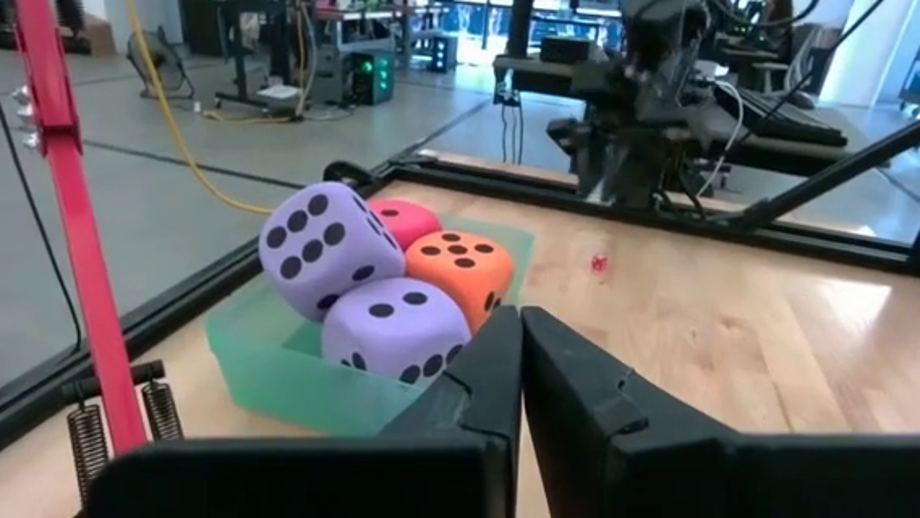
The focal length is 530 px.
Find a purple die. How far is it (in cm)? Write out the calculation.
Pixel: (327, 248)
Opposite edges: (290, 199), (351, 287)
Apparent size = √((351 − 290)² + (287 − 199)²) = 107 px
True size ≈ 7.9 cm
Distance from the camera = focal length × true size ÷ apparent size = 530 × 7.9 ÷ 107 = 39.1 cm
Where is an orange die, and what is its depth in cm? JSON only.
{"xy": [457, 259], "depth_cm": 42.8}
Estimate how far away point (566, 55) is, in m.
1.188
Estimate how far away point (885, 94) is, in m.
4.645
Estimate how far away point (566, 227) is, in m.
0.709
